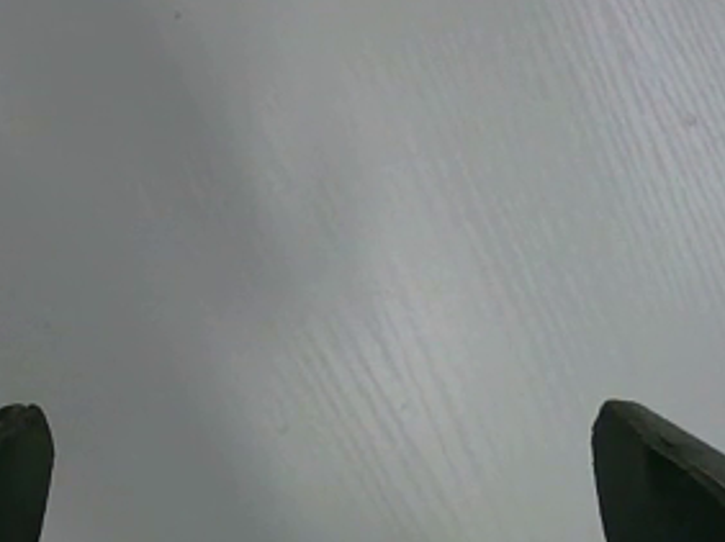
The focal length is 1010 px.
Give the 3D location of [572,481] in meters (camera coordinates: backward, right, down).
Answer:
(-0.339, 0.070, 0.071)

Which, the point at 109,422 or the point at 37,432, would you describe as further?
the point at 109,422

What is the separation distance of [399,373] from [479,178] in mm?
67

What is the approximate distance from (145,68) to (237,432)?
117 millimetres

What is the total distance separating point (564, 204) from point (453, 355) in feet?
0.20

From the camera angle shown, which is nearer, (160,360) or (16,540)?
(16,540)

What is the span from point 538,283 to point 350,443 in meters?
0.08

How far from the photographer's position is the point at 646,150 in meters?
0.33

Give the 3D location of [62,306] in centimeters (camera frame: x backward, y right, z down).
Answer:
(-30.6, -9.3, 1.1)

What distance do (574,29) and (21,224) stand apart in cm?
18.0

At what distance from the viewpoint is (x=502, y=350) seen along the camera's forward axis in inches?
12.93

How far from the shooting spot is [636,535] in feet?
0.42

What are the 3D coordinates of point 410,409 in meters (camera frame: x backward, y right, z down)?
(-0.327, 0.015, 0.045)

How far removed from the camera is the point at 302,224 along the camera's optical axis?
31.3 cm

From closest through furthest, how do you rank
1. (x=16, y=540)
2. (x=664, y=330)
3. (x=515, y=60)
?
1. (x=16, y=540)
2. (x=515, y=60)
3. (x=664, y=330)

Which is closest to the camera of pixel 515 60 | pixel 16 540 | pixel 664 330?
pixel 16 540

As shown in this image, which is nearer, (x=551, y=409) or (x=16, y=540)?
(x=16, y=540)

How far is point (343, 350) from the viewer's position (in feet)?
1.05

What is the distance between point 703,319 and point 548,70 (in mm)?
98

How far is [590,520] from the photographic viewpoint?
1.121 feet

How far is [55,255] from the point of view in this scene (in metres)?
0.30

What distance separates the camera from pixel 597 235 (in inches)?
12.88

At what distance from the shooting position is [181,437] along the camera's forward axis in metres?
0.32
